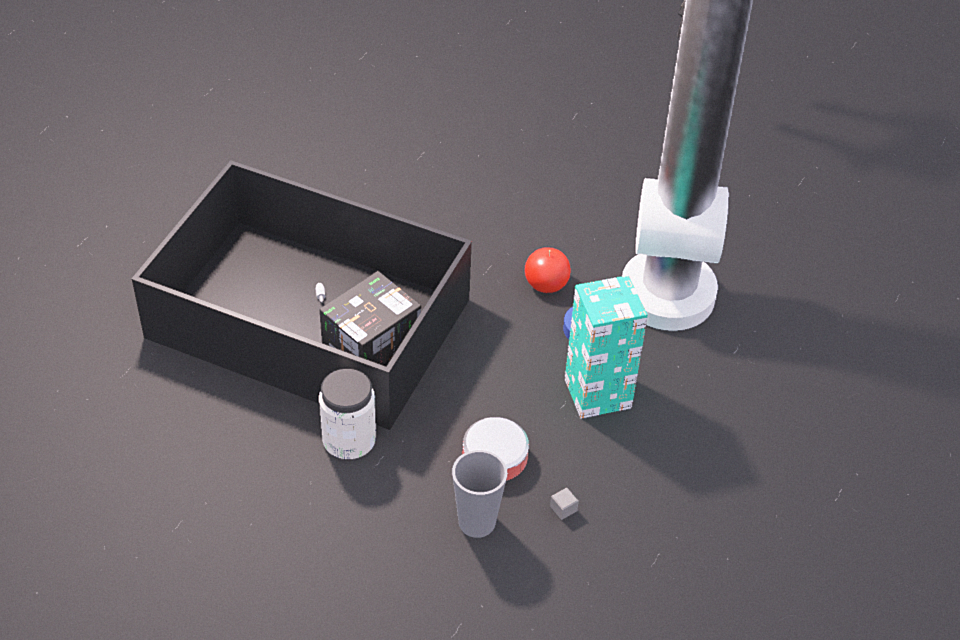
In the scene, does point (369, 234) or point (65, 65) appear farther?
point (65, 65)

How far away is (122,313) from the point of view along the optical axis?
2082 mm

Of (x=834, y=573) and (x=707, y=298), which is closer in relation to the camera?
(x=834, y=573)

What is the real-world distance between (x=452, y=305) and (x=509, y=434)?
0.742ft

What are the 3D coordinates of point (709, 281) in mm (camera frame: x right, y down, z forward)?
(328, -55, 2113)

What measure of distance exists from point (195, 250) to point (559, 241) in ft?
1.75

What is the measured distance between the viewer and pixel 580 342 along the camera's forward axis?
191.5 centimetres

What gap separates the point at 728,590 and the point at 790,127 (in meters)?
0.89

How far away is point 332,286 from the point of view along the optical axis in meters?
2.13

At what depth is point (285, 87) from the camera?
242.4 cm

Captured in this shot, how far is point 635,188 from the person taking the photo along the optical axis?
2.29 meters

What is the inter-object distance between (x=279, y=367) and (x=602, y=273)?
50.7 cm

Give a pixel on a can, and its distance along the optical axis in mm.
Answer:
[499,442], 1908 mm

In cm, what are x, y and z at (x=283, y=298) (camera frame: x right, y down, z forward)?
(-28.0, -3.1, 210.7)

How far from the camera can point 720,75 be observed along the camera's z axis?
1828 millimetres

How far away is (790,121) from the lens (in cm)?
240.9

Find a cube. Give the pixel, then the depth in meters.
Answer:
[564,503], 1.860 meters

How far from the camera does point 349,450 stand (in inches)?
75.00

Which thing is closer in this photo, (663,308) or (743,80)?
(663,308)
